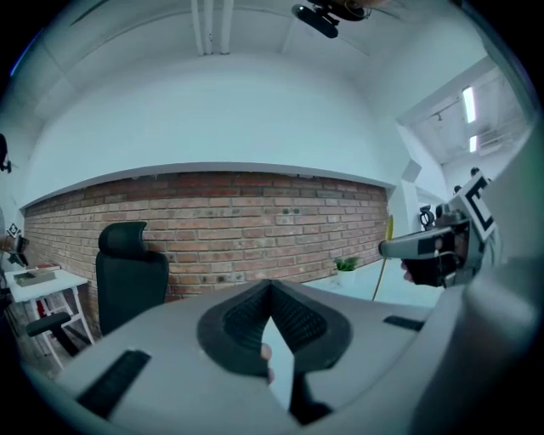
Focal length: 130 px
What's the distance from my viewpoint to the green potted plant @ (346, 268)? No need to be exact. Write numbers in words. Fifty-nine centimetres.
